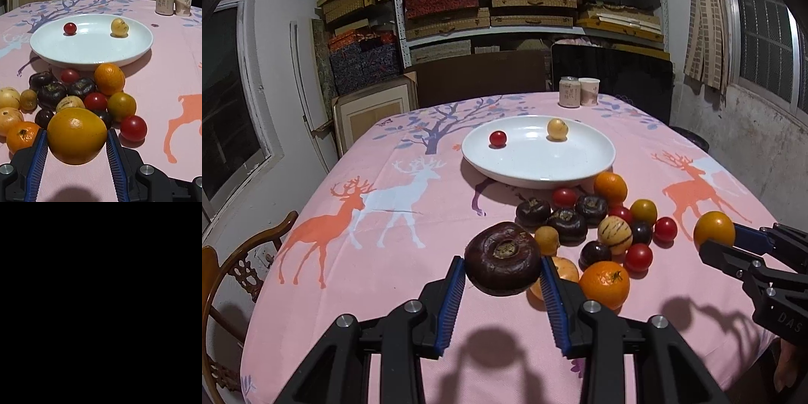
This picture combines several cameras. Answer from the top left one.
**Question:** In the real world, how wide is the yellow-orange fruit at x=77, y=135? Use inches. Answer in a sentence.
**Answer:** The width of the yellow-orange fruit at x=77, y=135 is 1.4 in.

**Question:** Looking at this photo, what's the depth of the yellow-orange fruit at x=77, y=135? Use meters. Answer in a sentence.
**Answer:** The yellow-orange fruit at x=77, y=135 sits 0.108 m from the camera.

